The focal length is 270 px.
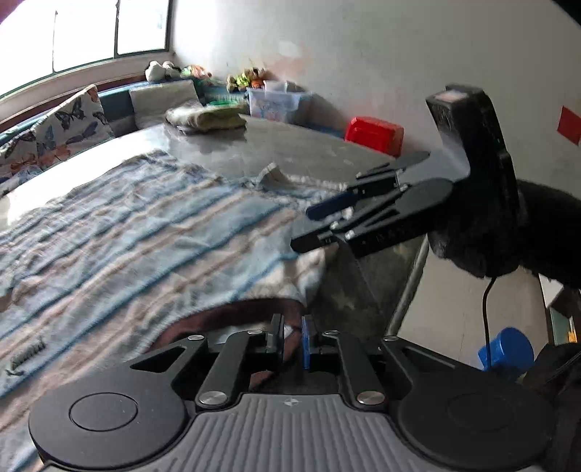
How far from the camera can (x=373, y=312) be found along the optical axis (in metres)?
0.218

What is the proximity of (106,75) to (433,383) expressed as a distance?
10.179ft

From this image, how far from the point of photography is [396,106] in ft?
5.042

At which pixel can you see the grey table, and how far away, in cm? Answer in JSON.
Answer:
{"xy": [291, 145], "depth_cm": 52.1}

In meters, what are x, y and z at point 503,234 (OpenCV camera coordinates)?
(0.179, -0.018, 0.178)

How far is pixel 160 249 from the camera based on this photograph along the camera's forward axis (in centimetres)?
24.1

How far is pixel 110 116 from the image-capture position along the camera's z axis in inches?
58.66

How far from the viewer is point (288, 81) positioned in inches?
71.72

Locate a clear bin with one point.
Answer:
[275, 105]

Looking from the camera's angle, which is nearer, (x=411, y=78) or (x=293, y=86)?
(x=411, y=78)

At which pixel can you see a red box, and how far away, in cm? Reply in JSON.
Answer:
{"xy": [373, 134], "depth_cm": 140.8}

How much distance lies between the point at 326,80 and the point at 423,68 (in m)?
0.725

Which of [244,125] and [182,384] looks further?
[244,125]

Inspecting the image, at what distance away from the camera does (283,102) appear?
66.55 inches

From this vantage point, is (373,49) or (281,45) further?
(281,45)

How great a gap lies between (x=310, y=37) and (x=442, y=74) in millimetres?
1000

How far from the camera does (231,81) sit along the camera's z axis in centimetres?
197.3

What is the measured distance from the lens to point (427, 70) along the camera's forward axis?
4.216 ft

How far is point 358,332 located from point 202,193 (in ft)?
0.823

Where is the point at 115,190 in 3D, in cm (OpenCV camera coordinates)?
(-26.2, -9.4, 32.9)
